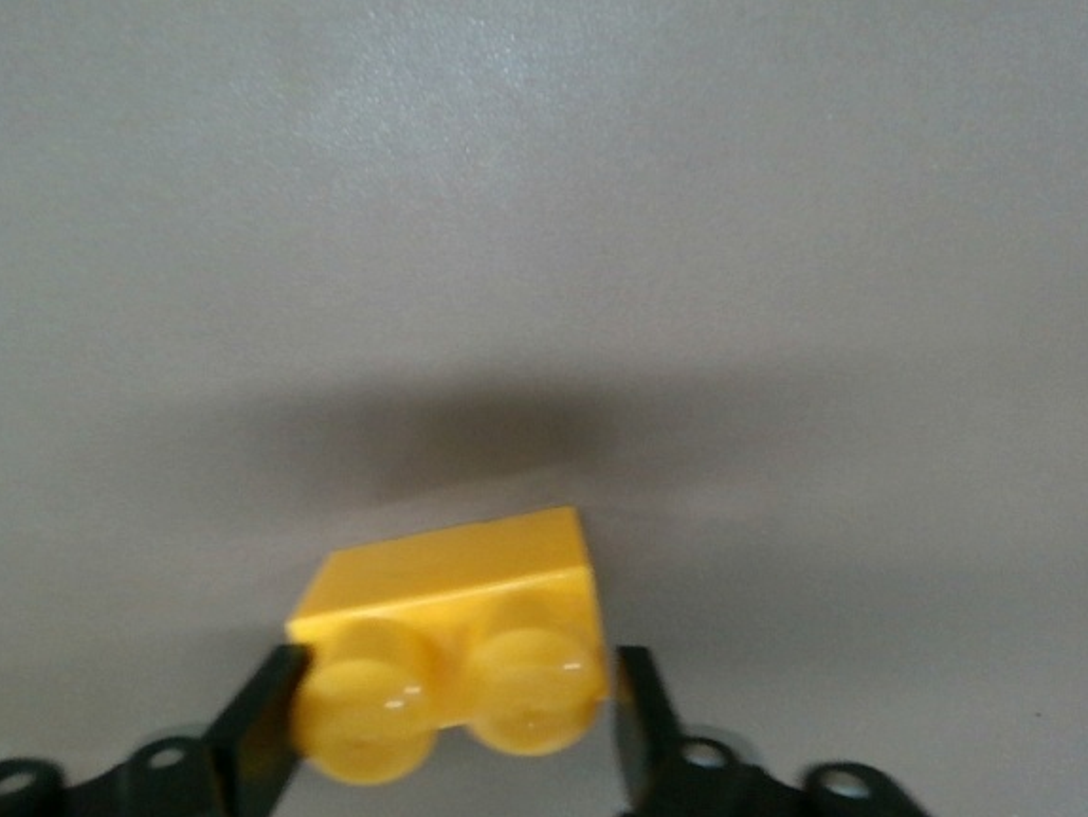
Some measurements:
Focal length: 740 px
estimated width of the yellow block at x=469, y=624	6 centimeters
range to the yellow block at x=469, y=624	15 centimeters
